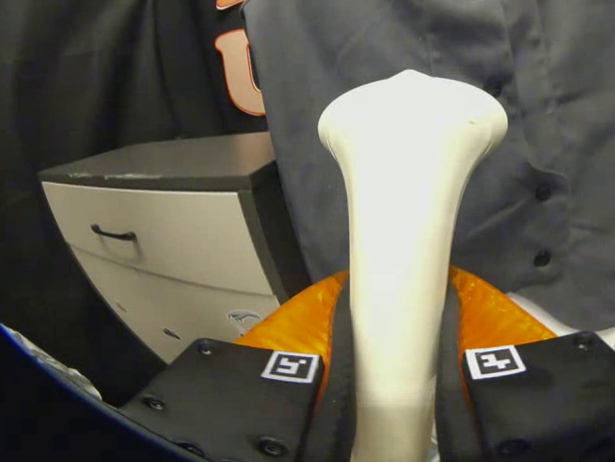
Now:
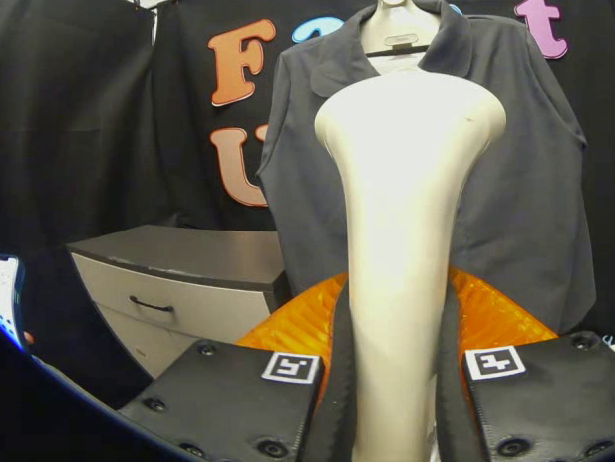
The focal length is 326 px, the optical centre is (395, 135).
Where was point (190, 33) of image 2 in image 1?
out of view
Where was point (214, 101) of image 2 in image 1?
[218, 5]
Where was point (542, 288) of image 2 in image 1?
out of view
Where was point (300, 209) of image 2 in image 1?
[297, 47]
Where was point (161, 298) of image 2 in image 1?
[123, 222]
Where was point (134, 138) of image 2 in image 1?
[132, 59]
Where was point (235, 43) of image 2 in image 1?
out of view
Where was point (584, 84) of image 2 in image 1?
out of view
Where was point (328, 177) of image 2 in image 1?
[339, 2]
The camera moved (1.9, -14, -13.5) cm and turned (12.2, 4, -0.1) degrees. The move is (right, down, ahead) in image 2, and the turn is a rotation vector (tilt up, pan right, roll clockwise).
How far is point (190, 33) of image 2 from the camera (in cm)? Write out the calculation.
Same point in image 1: out of view, so can't triangulate
Depth by eye ≈ 111.7 cm
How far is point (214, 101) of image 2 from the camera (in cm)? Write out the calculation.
Same point in image 1: (218, 5)
Lens distortion: too large to triangulate
Depth by eye ≈ 108.4 cm
